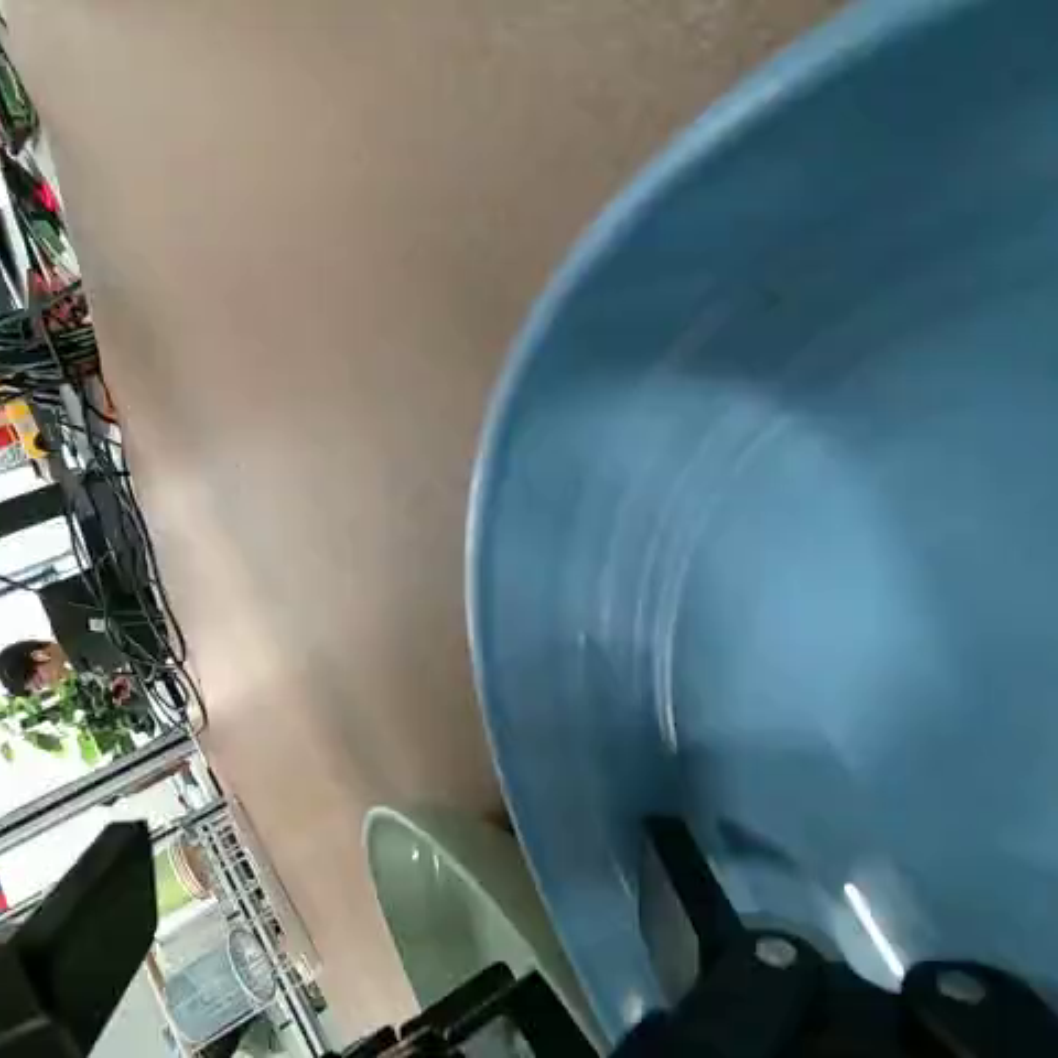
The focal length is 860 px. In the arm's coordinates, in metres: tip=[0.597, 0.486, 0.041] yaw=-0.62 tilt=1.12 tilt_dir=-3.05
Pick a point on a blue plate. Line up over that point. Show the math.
Blue plate: pixel (845, 552)
Going straight down, the gripper lands at: (601, 714)
Offset right in the image ≈ 0.032 m
Offset up in the image ≈ 0.072 m
Image right, in the arm's axes = (cos(yaw), sin(yaw)) = (cos(-0.62), sin(-0.62)) = (0.814, -0.581)
Image up, in the arm's axes = (-sin(yaw), cos(yaw)) = (0.581, 0.814)
Move = offset right × image right + offset up × image up = 0.032 × (0.814, -0.581) + 0.072 × (0.581, 0.814) = (0.068, 0.040) m
New position = tip + move = (0.597, 0.486) + (0.068, 0.040) = (0.665, 0.526) m
Length of the move = √(0.068² + 0.040²) = 0.079 m
Already lined up (within 0.02 m)? 0.079 ≥ 0.02, so no
